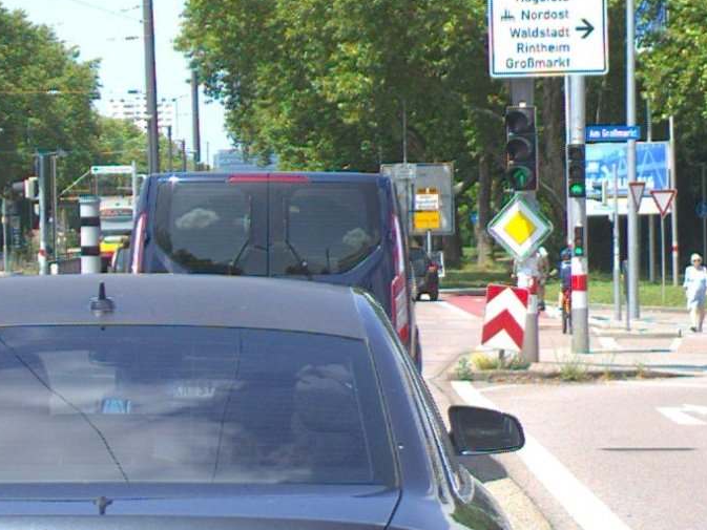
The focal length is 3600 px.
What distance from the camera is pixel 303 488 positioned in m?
6.54

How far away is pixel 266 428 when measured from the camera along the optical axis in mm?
7011

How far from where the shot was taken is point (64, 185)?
77012mm

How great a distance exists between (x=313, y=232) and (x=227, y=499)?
16.0 meters

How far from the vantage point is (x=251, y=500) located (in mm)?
6449

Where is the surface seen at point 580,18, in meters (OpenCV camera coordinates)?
(2.99, -3.23, 47.49)

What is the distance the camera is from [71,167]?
77.1 m

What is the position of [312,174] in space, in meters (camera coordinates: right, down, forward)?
(-0.25, -0.56, 22.36)

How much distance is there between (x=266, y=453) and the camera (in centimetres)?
722

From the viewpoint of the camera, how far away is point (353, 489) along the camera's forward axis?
661cm

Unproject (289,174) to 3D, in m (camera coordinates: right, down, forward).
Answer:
(-0.40, -0.56, 22.37)

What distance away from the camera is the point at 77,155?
77019mm

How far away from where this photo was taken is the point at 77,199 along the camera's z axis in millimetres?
77024
